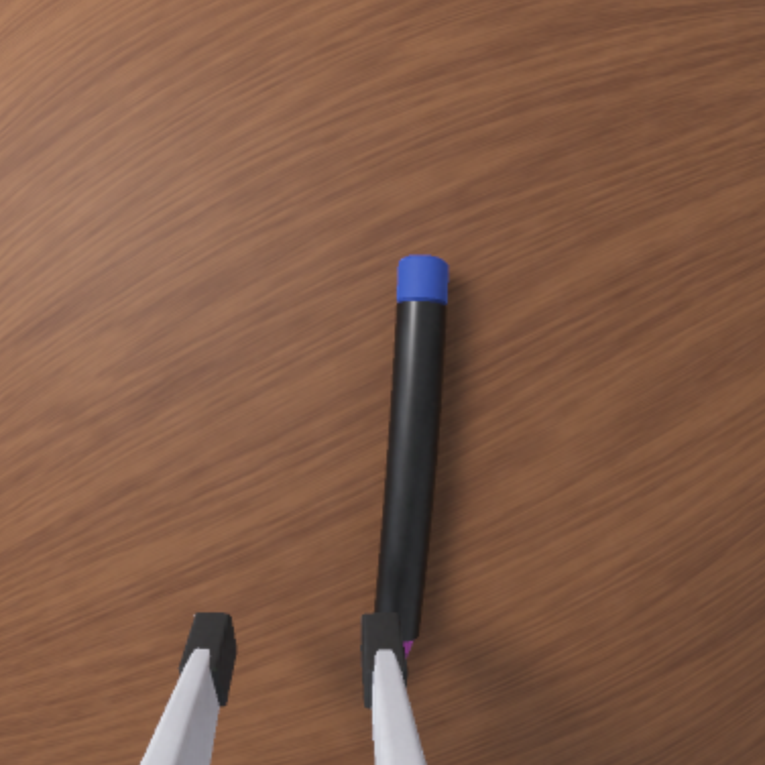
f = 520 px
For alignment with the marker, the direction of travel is right.
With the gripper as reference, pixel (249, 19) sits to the left.
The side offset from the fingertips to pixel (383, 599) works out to 22 mm right.
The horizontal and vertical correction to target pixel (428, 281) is 32 mm right and 76 mm up.
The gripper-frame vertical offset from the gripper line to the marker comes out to 39 mm up.
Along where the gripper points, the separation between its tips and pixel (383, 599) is 15 mm.
